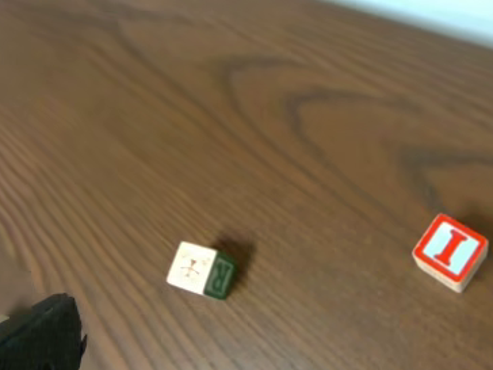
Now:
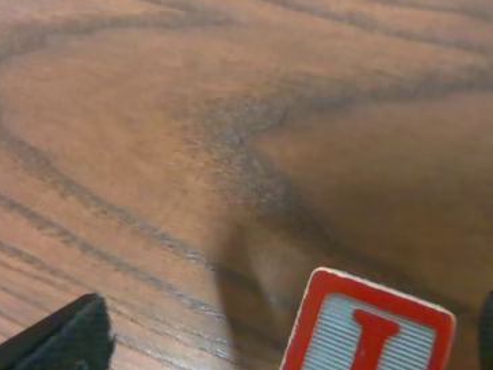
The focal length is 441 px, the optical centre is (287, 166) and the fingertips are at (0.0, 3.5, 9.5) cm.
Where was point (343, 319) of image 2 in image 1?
[446, 231]
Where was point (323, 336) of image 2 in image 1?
[437, 235]
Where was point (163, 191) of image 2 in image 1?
[374, 179]
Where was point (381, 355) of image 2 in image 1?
[457, 245]
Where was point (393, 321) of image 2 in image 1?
[465, 236]
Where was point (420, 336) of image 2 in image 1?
[473, 243]
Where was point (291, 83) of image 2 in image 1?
[446, 146]
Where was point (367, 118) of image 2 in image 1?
[478, 170]
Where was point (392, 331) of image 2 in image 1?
[464, 239]
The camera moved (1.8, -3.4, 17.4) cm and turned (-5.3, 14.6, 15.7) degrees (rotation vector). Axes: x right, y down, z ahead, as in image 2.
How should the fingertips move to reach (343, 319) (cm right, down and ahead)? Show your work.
In image 1: (446, 231)
Lens distortion: small
Without the rotation = (446, 231) rotated by (5.3, -14.6, -15.7) degrees = (333, 160)
Shift in y = 160 - 319 = -159 px
Pixels from centre = 160 - 166 = -6 px
Depth = (focal length × move down - pixels from centre × move ahead) / shift = (441 × (-3.4) - (-6) × 17.4) / (-159) = (-1499.4 - (-104.4)) / (-159) = -1395 / (-159) = 8.8 cm
Right of the camera = (x - centre x) × depth / focal length = (343 - 287) × 8.8 / 441 = 1.1 cm
Down from the camera = (y - centre y) × depth / focal length = (319 - 166) × 8.8 / 441 = 3.1 cm
From the fingertips = (right, down, depth) - fingertips = (1.1, 3.1, 8.8) - (0.0, 3.5, 9.5) = (1.1, -0.4, -0.7) cm
Would the fingertips close on that exact spot? yes
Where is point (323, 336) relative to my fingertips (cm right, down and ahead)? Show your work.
In image 1: (437, 235)
Lens distortion: small
Without the rotation = (437, 235) rotated by (5.3, -14.6, -15.7) degrees = (327, 166)
Shift in y = 166 - 336 = -170 px
Pixels from centre = 166 - 166 = 0 px
Depth = (focal length × move down - pixels from centre × move ahead) / shift = (441 × (-3.4) - 0 × 17.4) / (-170) = (-1499.4 - 0) / (-170) = -1499.4 / (-170) = 8.8 cm
Right of the camera = (x - centre x) × depth / focal length = (323 - 287) × 8.8 / 441 = 0.7 cm
Down from the camera = (y - centre y) × depth / focal length = (336 - 166) × 8.8 / 441 = 3.4 cm
From the fingertips = (right, down, depth) - fingertips = (0.7, 3.4, 8.8) - (0.0, 3.5, 9.5) = (0.7, -0.1, -0.7) cm
Would the fingertips close on that exact spot? yes
